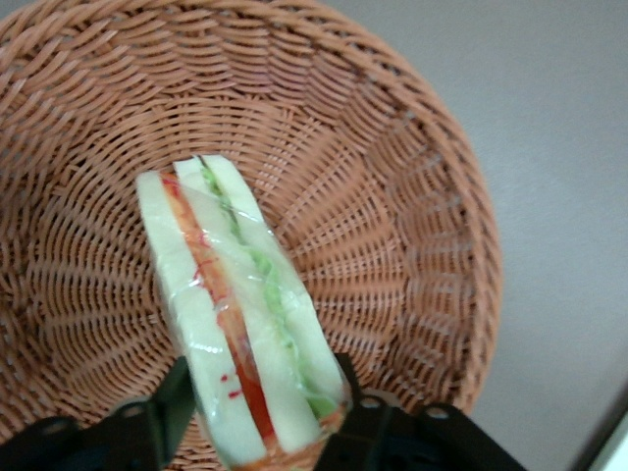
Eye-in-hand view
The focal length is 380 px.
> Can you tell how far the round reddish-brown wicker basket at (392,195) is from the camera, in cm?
It's roughly 22 centimeters from the lens.
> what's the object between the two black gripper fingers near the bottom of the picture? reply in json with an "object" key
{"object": "sandwich"}
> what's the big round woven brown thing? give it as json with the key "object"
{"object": "wicker basket"}
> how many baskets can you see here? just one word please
one
